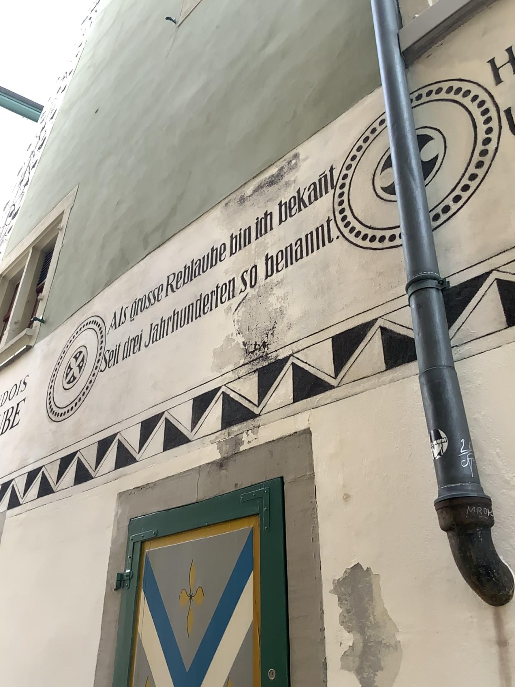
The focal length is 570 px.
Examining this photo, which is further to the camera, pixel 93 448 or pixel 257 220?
pixel 93 448

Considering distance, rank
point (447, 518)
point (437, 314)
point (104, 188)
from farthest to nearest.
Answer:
1. point (104, 188)
2. point (437, 314)
3. point (447, 518)

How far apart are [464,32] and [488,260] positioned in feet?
3.30

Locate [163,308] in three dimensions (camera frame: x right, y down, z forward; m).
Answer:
(-0.50, -0.15, 3.10)

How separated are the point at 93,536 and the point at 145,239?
1.79m

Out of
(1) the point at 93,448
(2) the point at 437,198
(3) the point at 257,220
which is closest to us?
(2) the point at 437,198

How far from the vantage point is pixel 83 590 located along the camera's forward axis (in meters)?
2.67

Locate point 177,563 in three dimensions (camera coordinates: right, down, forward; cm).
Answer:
(-31, 90, 227)

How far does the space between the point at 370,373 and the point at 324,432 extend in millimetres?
257

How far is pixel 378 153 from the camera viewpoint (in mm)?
2314

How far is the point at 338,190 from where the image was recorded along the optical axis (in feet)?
7.89

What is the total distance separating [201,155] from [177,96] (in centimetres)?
125

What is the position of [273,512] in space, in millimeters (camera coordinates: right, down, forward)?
(60, 617, 2006)

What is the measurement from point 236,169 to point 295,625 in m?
2.26

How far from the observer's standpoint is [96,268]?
4.13 metres

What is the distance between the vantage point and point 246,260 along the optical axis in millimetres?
2705

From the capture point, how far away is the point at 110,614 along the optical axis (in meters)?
2.46

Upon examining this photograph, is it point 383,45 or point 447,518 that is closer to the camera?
point 447,518

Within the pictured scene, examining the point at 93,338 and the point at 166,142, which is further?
the point at 166,142

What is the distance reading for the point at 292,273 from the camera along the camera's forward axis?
2.42 m

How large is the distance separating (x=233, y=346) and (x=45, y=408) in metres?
1.85

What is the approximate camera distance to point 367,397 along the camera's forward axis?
189 centimetres

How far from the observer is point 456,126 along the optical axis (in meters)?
2.04
